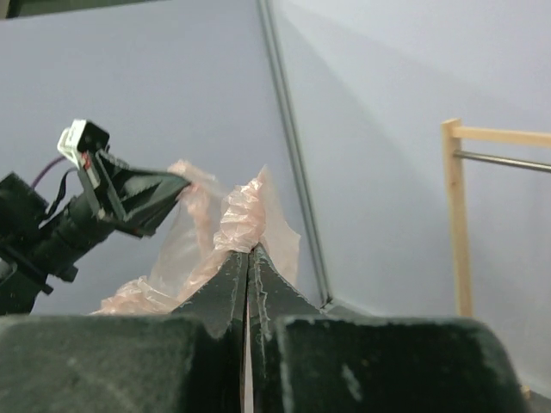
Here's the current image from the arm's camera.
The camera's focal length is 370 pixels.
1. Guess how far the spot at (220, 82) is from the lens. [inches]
36 inches.
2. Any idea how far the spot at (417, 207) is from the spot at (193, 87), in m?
0.58 meters.
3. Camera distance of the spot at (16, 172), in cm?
66 centimeters.
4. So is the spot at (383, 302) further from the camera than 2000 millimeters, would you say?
No.
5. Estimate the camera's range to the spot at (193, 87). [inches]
34 inches.
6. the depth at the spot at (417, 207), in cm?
85 centimeters.
